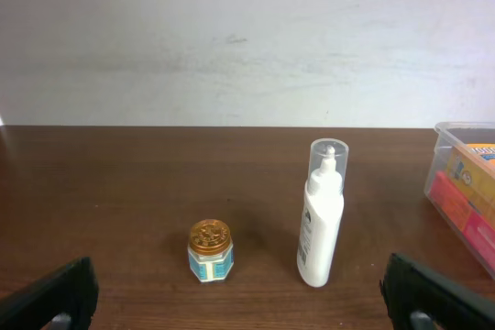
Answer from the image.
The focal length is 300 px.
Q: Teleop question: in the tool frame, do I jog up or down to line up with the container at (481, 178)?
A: Go down.
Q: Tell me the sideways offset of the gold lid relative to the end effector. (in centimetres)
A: Approximately 3.0cm left.
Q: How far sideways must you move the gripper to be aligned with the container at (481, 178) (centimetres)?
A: It comes to 25.1cm right.
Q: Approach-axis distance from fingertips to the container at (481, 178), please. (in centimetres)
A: 20.2cm forward.
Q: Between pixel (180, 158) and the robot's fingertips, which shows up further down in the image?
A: In the image, the robot's fingertips appear further down.
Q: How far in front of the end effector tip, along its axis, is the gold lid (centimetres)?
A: Close to 14.5cm.
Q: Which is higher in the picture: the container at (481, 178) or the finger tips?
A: In the picture, the container at (481, 178) appears higher than the finger tips.
